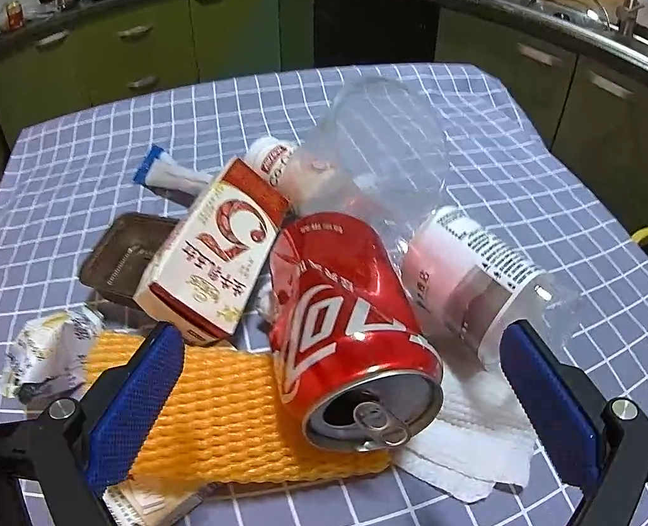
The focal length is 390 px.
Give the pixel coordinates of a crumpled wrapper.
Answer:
[49,353]

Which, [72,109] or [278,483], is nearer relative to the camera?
[278,483]

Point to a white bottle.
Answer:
(466,278)

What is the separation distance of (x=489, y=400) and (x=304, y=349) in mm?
123

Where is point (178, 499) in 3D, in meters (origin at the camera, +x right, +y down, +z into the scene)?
(-0.067, 0.111, 0.146)

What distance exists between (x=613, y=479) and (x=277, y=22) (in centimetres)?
176.3

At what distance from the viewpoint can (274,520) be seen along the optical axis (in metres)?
0.155

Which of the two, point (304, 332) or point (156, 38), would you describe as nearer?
point (304, 332)

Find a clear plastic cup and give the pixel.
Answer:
[384, 138]

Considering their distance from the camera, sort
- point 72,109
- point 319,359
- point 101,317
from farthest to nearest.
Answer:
point 72,109 → point 101,317 → point 319,359

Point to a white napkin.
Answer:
(473, 447)

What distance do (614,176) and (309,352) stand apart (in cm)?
83.2

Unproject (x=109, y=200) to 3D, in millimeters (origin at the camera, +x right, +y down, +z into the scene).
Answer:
(-197, -52, 314)

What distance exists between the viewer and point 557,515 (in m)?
0.142

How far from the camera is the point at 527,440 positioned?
17.4 centimetres

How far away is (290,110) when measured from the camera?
1.384 ft

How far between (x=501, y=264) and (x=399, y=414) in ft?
0.272

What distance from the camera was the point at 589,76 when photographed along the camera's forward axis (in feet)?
1.931

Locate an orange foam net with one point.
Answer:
(220, 423)

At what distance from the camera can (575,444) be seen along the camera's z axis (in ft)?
0.211

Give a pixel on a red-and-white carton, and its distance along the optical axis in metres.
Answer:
[213, 259], 0.209 metres

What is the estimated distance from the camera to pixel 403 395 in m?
0.139

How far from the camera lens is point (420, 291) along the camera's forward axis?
0.204 m
